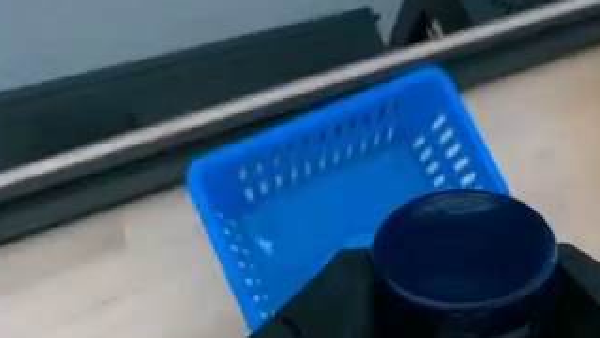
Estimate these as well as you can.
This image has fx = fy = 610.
The blue tray located at column 293, row 197 has a depth from the camera of 11 inches.
Taking depth into account, the surface at column 4, row 291 and the blue tray located at column 293, row 197 are 5 inches apart.
The estimated depth of the surface at column 474, row 227 from the camera is 4 inches.
Looking through the camera, the dark blue tube located at column 461, row 312 is about 3 inches away.
In camera coordinates, the surface at column 327, row 44 has a depth of 29 inches.
In terms of distance to the camera, between the surface at column 416, row 219 and the surface at column 4, row 291 the larger belongs to the surface at column 4, row 291.
From the viewpoint of this photo, the surface at column 491, row 238 is 3 inches away.
